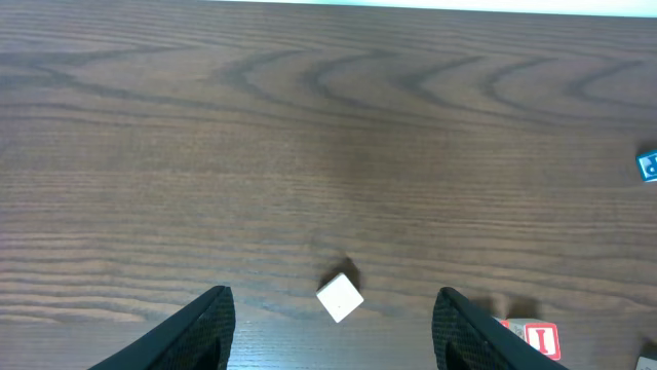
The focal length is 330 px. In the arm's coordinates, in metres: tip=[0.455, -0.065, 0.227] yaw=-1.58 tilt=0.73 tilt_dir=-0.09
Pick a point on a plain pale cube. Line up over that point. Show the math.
Plain pale cube: at (341, 298)
Spot straight below the gripper: (310, 284)
Error right in the picture ≈ 0.026 m
Error up in the picture ≈ -0.011 m
Picture right, in the arm's axes = (cos(yaw), sin(yaw)) = (cos(-1.58), sin(-1.58)) = (-0.009, -1.000)
Picture up, in the arm's axes = (-sin(yaw), cos(yaw)) = (1.000, -0.009)
Move = error right * picture right + error up * picture up = 0.026 * (-0.009, -1.000) + (-0.011) * (1.000, -0.009) = (-0.011, -0.026) m
New position = tip + move = (0.455, -0.065) + (-0.011, -0.026) = (0.444, -0.091) m
Length of the move = sqrt((-0.011)^2 + (-0.026)^2) = 0.028 m
Lined up before moving (within 0.02 m)? 0.028 >= 0.02, so no
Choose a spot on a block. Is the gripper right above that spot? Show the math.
Block: at (537, 332)
Spot straight below the gripper: (310, 284)
Error right in the picture ≈ 0.201 m
Error up in the picture ≈ -0.038 m
Picture right, in the arm's axes = (cos(yaw), sin(yaw)) = (cos(-1.58), sin(-1.58)) = (-0.009, -1.000)
Picture up, in the arm's axes = (-sin(yaw), cos(yaw)) = (1.000, -0.009)
Move = error right * picture right + error up * picture up = 0.201 * (-0.009, -1.000) + (-0.038) * (1.000, -0.009) = (-0.040, -0.201) m
New position = tip + move = (0.455, -0.065) + (-0.040, -0.201) = (0.415, -0.266) m
Length of the move = sqrt((-0.040)^2 + (-0.201)^2) = 0.205 m
Lined up (within 0.02 m)? 0.205 >= 0.02, so no
